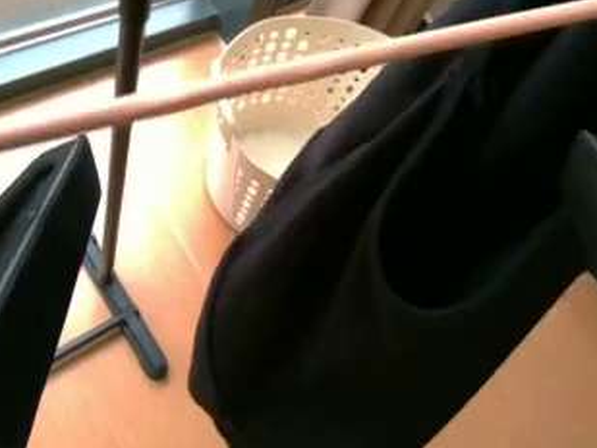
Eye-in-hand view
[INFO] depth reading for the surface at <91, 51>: 132 centimetres
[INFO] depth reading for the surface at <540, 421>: 131 centimetres
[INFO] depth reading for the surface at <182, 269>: 125 centimetres
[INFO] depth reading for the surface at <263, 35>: 117 centimetres
